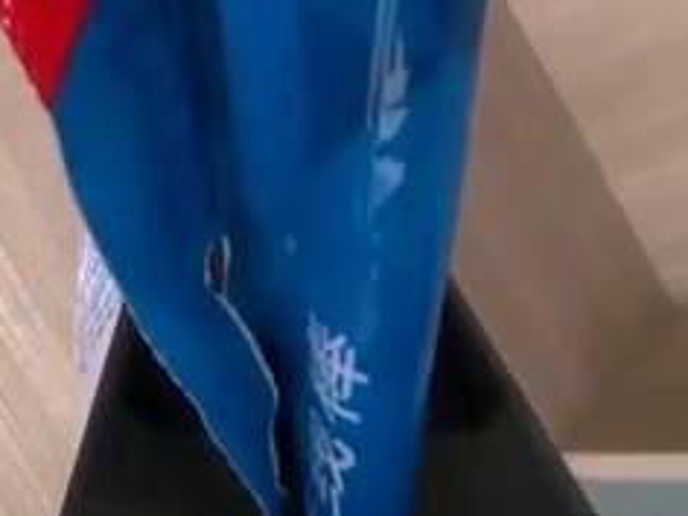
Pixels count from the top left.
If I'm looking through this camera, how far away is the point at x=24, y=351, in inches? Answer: about 13.1 inches
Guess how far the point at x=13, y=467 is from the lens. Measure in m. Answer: about 0.325 metres
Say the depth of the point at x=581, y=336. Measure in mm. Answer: about 484 millimetres
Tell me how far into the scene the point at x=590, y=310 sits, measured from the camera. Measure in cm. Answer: about 48.5 centimetres
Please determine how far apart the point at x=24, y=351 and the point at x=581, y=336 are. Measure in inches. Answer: about 10.7 inches
